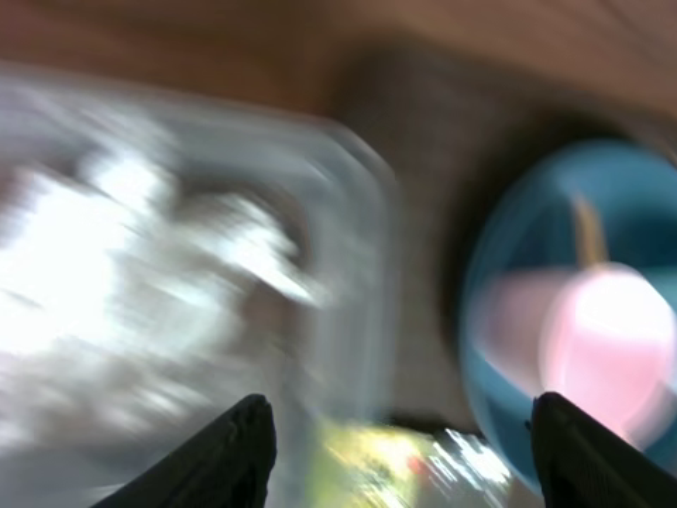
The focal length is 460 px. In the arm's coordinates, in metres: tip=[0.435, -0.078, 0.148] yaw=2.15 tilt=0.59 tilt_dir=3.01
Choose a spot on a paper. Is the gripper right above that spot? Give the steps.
Paper: at (83, 282)
Spot straight below the gripper: (278, 313)
Error right in the picture ≈ -0.085 m
Error up in the picture ≈ 0.018 m
Picture right, in the arm's axes = (cos(yaw), sin(yaw)) = (cos(2.15), sin(2.15)) = (-0.547, 0.837)
Picture up, in the arm's axes = (-sin(yaw), cos(yaw)) = (-0.837, -0.547)
Move = error right * picture right + error up * picture up = -0.085 * (-0.547, 0.837) + 0.018 * (-0.837, -0.547) = (0.031, -0.081) m
Goal = tip + move = (0.435, -0.078) + (0.031, -0.081) = (0.466, -0.159) m
Distance to move = sqrt(0.031^2 + (-0.081)^2) = 0.087 m
Lined up (within 0.02 m)? 0.087 >= 0.02, so no
